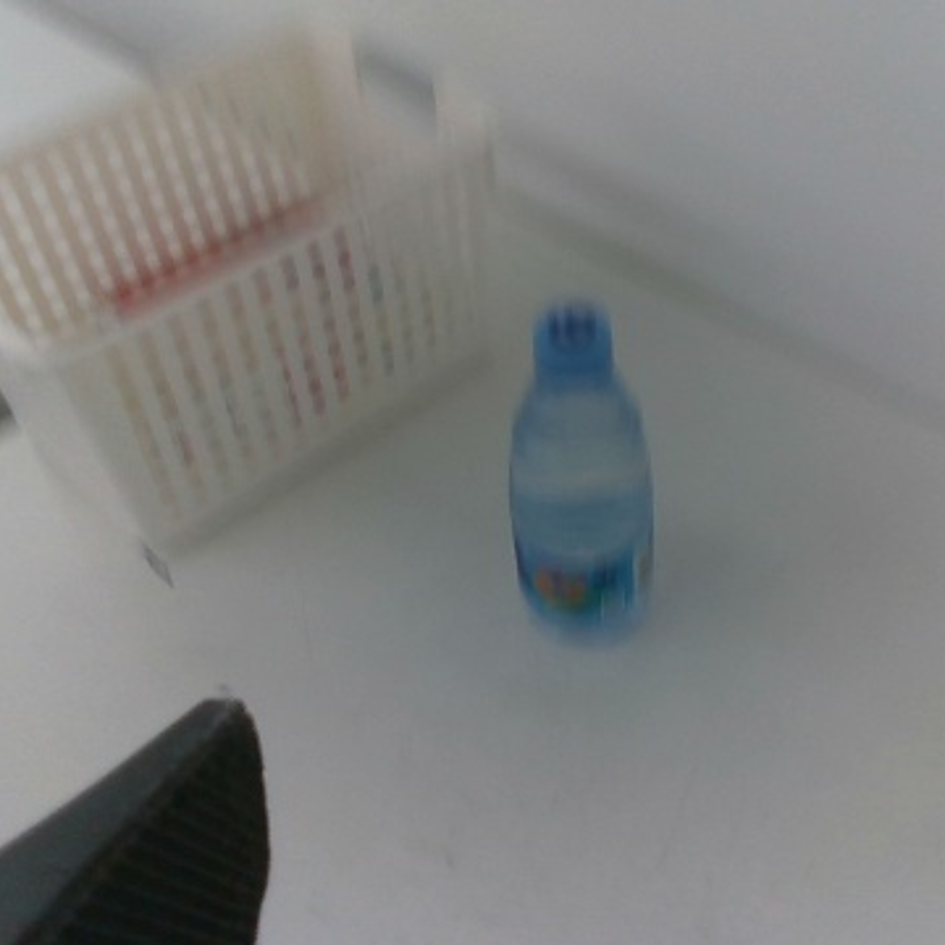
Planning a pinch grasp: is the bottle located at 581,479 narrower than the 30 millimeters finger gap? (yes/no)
no

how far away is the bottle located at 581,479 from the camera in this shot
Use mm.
491 millimeters

